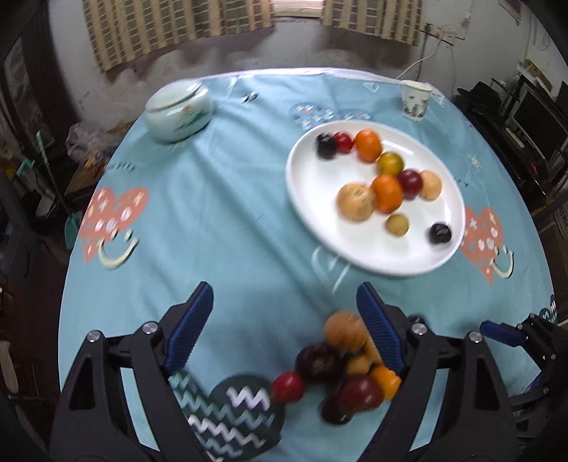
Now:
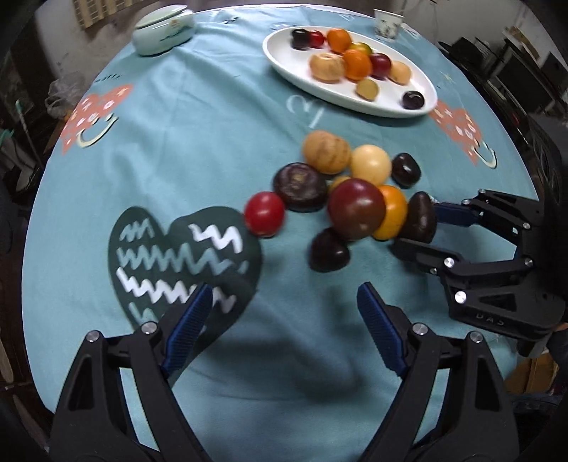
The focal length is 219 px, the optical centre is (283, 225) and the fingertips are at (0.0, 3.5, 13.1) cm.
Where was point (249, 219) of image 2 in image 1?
[276, 391]
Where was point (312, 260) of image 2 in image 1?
[325, 415]
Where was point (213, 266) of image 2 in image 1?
[249, 423]
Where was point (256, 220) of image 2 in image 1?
[282, 393]
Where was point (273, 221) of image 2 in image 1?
[295, 394]
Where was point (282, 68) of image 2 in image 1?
[306, 218]
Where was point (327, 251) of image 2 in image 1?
[337, 413]
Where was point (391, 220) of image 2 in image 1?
[389, 392]
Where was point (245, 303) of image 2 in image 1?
[272, 445]
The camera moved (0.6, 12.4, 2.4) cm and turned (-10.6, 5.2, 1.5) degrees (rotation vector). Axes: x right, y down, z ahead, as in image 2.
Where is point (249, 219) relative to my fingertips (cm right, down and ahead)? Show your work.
Same point in image 1: (276, 391)
Lens distortion: too large to triangulate
Depth by eye ~ 14.7 cm
Right of the camera = (x - centre x) * depth / focal length = (249 - 283) * 14.7 / 219 = -2.3 cm
Down from the camera = (y - centre y) * depth / focal length = (219 - 225) * 14.7 / 219 = -0.4 cm
Offset = (right, down, depth) - fingertips = (-2.3, -0.4, 14.7) - (0.0, 3.5, 13.1) = (-2.3, -3.9, 1.6) cm
Between the fingers? no
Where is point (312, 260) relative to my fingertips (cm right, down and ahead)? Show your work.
Same point in image 1: (325, 415)
Lens distortion: too large to triangulate
Depth by eye ~ 14.8 cm
Right of the camera = (x - centre x) * depth / focal length = (312 - 283) * 14.8 / 219 = 2.0 cm
Down from the camera = (y - centre y) * depth / focal length = (260 - 225) * 14.8 / 219 = 2.4 cm
Offset = (right, down, depth) - fingertips = (2.0, 2.4, 14.8) - (0.0, 3.5, 13.1) = (2.0, -1.1, 1.7) cm
Between the fingers? no
